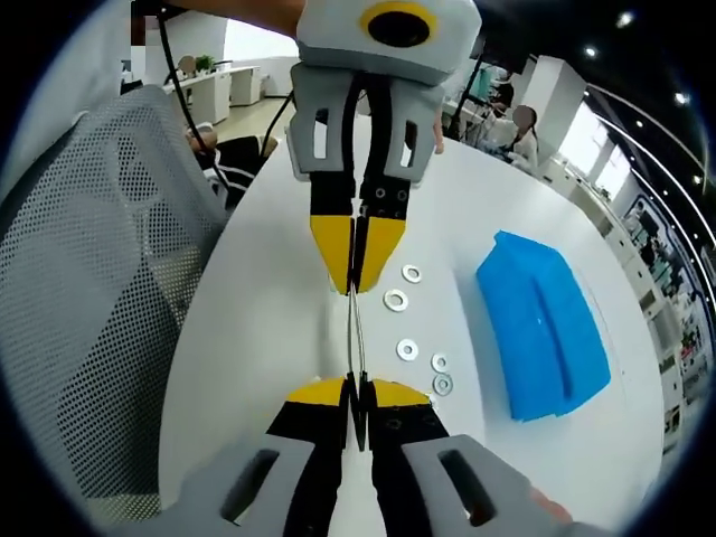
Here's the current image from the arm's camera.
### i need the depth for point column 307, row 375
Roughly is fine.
13 centimeters

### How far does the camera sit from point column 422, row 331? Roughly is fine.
17 centimeters

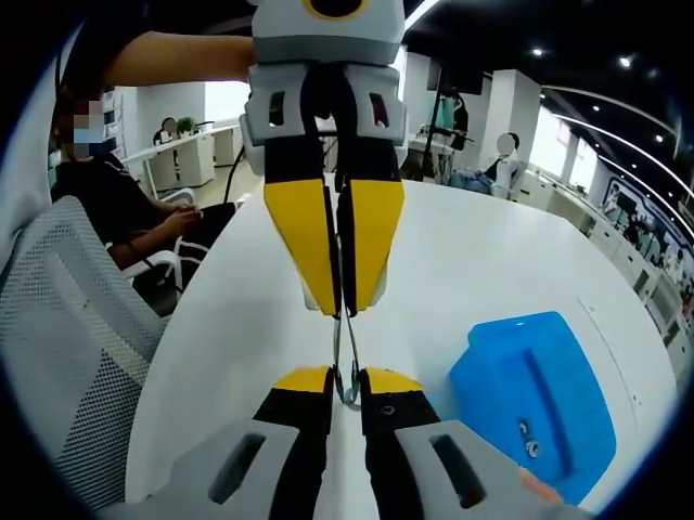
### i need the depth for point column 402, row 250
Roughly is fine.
29 centimeters

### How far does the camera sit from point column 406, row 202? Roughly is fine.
43 centimeters

